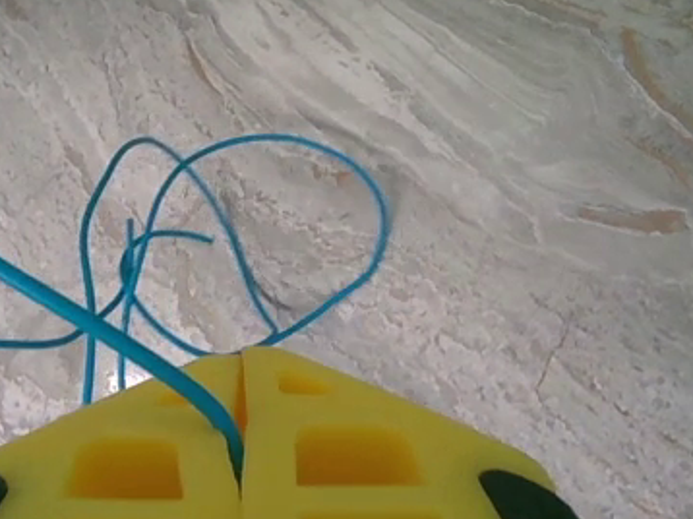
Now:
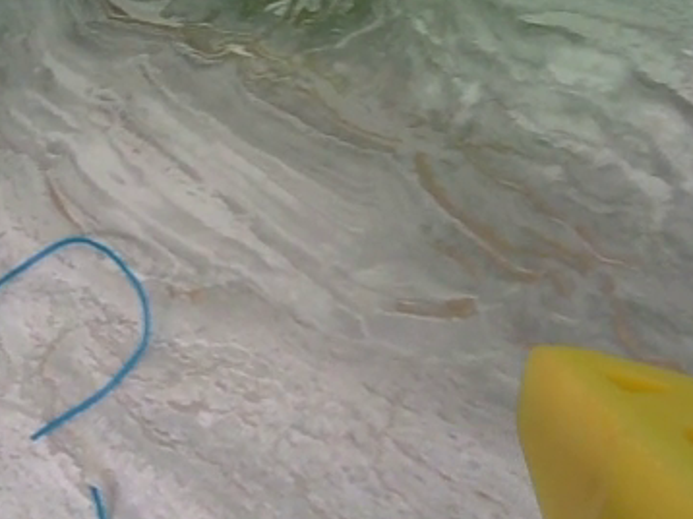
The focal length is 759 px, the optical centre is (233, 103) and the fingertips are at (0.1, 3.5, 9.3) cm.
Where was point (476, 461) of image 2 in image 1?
[665, 400]
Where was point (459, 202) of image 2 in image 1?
[677, 93]
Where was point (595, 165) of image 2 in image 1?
out of view
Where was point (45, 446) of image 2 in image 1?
[177, 318]
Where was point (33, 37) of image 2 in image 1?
out of view
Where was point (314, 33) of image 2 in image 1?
out of view
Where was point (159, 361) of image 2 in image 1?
[299, 244]
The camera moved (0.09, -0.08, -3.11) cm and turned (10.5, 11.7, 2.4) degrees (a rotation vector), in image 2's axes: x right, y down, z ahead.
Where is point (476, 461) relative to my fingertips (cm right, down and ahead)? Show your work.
In image 1: (665, 400)
Lens distortion: small
Without the rotation = (665, 400) rotated by (-10.5, -11.7, -2.4) degrees = (520, 521)
Shift in y = 521 - 461 = 60 px
Pixels from centre = 521 - 103 = 418 px
Depth = (focal length × move down - pixels from centre × move ahead) / shift = (759 × (-0.08) - 418 × (-3.11)) / 60 = (-60.72 - (-1299.98)) / 60 = 1239.26 / 60 = 20.7 cm
Right of the camera ≈ 6.7 cm
Down from the camera ≈ 9.9 cm
Offset = (right, down, depth) - fingertips = (6.7, 9.9, 20.7) - (0.1, 3.5, 9.3) = (6.6, 6.4, 11.4) cm
Between the fingers? no
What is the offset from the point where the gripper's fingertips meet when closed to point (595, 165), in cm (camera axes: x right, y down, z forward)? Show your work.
In image 1: out of view, so can't triangulate
Depth ≈ 23.1 cm
Right of the camera = (x - centre x) × depth / focal length = (595 - 233) × 23.1 / 759 = 11.0 cm
Down from the camera = (y - centre y) × depth / focal length = (165 - 103) × 23.1 / 759 = 1.9 cm
Offset = (right, down, depth) - fingertips = (11.0, 1.9, 23.1) - (0.1, 3.5, 9.3) = (10.9, -1.6, 13.8) cm
Between the fingers? no
